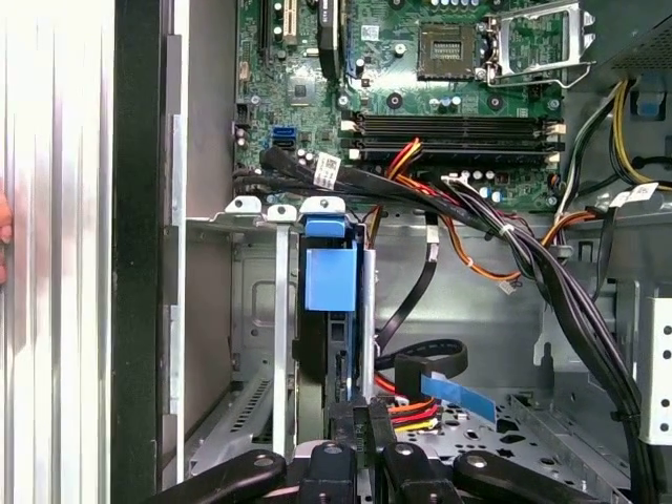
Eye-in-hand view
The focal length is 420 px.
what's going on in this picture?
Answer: a black gripper is reaching into an open computer case with a circuit board, bundled cables and a metal frame inside, while someone's fingertips show at the left edge.
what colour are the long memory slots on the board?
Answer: the memory slots are black.
Please identify which of the point at column 496, row 273 and the point at column 195, row 91 is nearest the camera.
Answer: point at column 195, row 91
distance camera the point at column 647, row 169
Use inches. Digits only.
Answer: 12.4
Tell me how far into the scene the spot located at column 331, row 277 sits, measured from the camera. Use inches. Digits only.
Answer: 6.9
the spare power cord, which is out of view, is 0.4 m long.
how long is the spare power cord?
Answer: 0.4 m
Tell me the distance from the viewpoint to the point at column 150, row 197. Use inches. Digits only.
Answer: 6.3
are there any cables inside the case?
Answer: yes, there are several cables running through the case.
